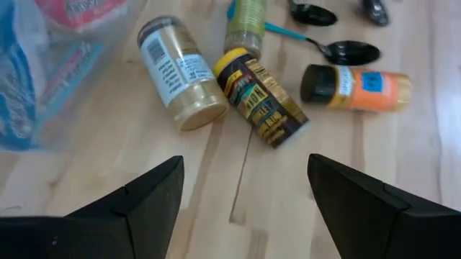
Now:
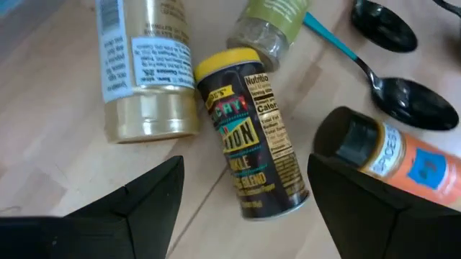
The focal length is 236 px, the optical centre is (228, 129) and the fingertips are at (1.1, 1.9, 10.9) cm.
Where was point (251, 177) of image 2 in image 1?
[271, 117]
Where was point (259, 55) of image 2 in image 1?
[247, 50]
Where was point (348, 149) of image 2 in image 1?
[322, 86]
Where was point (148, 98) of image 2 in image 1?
[197, 87]
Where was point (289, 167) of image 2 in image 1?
[291, 105]
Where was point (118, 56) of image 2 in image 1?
[170, 71]
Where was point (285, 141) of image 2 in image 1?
[283, 91]
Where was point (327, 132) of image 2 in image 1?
[306, 82]
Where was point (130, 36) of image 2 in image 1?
[174, 58]
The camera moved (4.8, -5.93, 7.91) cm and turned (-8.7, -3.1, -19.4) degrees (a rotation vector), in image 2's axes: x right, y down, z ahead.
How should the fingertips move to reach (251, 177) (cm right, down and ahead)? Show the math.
Match in image 1: (271, 117)
Lens distortion: small
Corrected for the turn = (271, 117) rotated by (8.7, 3.1, 19.4) degrees = (293, 99)
Parallax in y = 99 - 177 = -78 px
Pixels from centre = 99 - 129 = -30 px
Depth = (focal length * move down - pixels from centre * move ahead) / parallax = (236 * (-5.93) - (-30) * 7.91) / (-78) = (-1399.48 - (-237.3)) / (-78) = -1162.18 / (-78) = 14.9 cm
Right of the camera = (x - centre x) * depth / focal length = (251 - 228) * 14.9 / 236 = 1.5 cm
Down from the camera = (y - centre y) * depth / focal length = (177 - 129) * 14.9 / 236 = 3.0 cm
From the fingertips = (right, down, depth) - fingertips = (1.5, 3.0, 14.9) - (1.1, 1.9, 10.9) = (0.4, 1.1, 4.0) cm
Between the fingers? no
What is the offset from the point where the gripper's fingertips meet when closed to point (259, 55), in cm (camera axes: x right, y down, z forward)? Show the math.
Match in image 1: (247, 50)
Lens distortion: small
Corrected for the turn = (247, 50) rotated by (8.7, 3.1, 19.4) degrees = (295, 22)
Parallax in x = 295 - 259 = 36 px
Pixels from centre = 295 - 228 = 67 px
Depth = (focal length * move right - pixels from centre * move ahead) / parallax = (236 * 4.8 - 67 * 7.91) / 36 = (1132.8 - 529.97) / 36 = 602.83 / 36 = 16.7 cm
Right of the camera = (x - centre x) * depth / focal length = (259 - 228) * 16.7 / 236 = 2.2 cm
Down from the camera = (y - centre y) * depth / focal length = (55 - 129) * 16.7 / 236 = -5.2 cm
From the fingertips = (right, down, depth) - fingertips = (2.2, -5.2, 16.7) - (1.1, 1.9, 10.9) = (1.1, -7.1, 5.8) cm
Between the fingers? no
